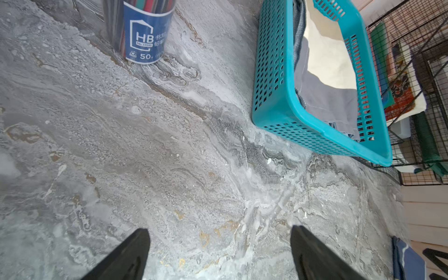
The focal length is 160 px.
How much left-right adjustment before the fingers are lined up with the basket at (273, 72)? Something like 7.6 cm to the right.
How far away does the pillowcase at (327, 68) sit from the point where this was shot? The camera is 30.0 cm from the pillowcase at (327, 68).
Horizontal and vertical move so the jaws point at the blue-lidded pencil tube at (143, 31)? Translate 7.8 cm to the left and 10.9 cm up.
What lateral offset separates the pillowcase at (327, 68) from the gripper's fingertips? 20.4 cm to the right or so.
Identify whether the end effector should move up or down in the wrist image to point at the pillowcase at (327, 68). Up.
